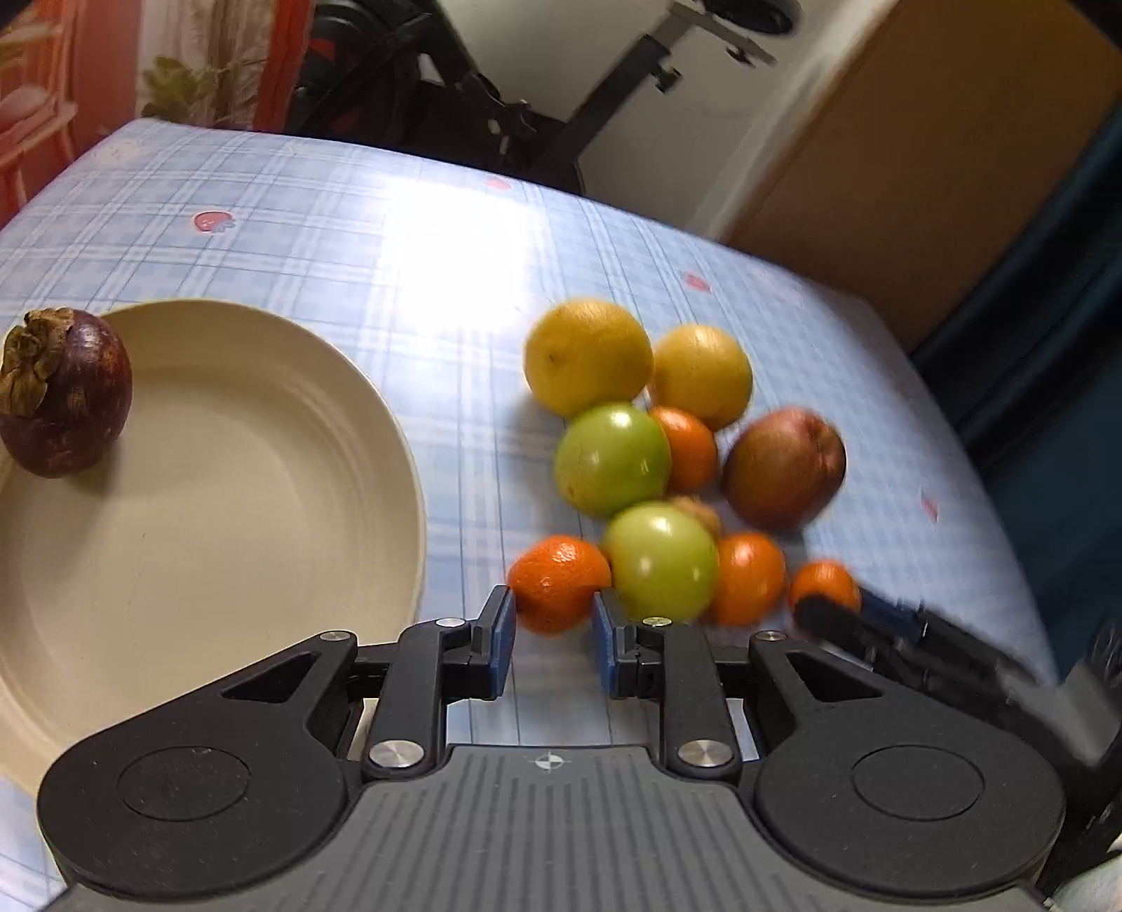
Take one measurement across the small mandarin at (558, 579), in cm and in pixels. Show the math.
Actual size ≈ 2.7 cm
Opposite edges: (540, 542), (580, 623)
Apparent size = √((580 − 540)² + (623 − 542)²) = 90 px
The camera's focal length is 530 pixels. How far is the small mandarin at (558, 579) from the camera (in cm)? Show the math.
Distance from the camera = focal length × actual size ÷ apparent size = 530 × 2.7 ÷ 90 = 15.9 cm
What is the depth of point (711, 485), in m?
0.262
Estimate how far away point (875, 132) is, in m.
0.437
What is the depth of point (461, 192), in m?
0.342
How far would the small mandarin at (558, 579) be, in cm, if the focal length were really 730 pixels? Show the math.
Distance from the camera = focal length × actual size ÷ apparent size = 730 × 2.7 ÷ 90 = 21.9 cm
